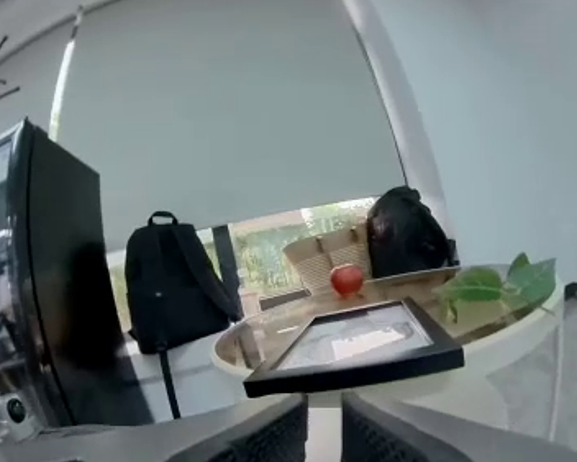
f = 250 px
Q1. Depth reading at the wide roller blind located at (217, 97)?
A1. 117.1 centimetres

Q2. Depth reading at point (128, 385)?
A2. 68.0 centimetres

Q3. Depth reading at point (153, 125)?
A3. 112.9 centimetres

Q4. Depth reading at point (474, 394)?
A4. 13.1 centimetres

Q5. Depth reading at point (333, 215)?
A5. 117.7 centimetres

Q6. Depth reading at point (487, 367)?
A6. 13.3 centimetres

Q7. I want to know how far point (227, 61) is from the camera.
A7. 121.4 centimetres

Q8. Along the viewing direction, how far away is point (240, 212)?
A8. 107.9 centimetres

